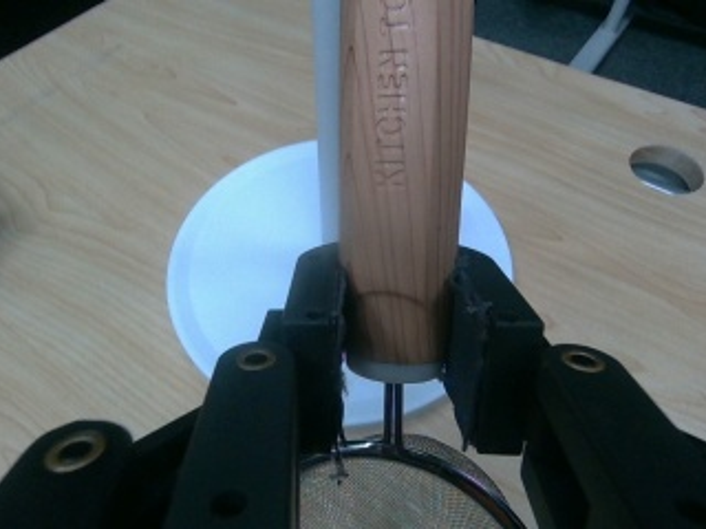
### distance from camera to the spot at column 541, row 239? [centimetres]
31 centimetres

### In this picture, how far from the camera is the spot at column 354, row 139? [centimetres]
9 centimetres

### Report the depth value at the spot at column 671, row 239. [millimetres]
311 millimetres

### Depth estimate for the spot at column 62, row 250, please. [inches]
12 inches

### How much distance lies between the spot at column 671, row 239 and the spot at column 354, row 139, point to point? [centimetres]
30 centimetres

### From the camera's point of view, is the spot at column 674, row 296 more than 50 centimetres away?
No

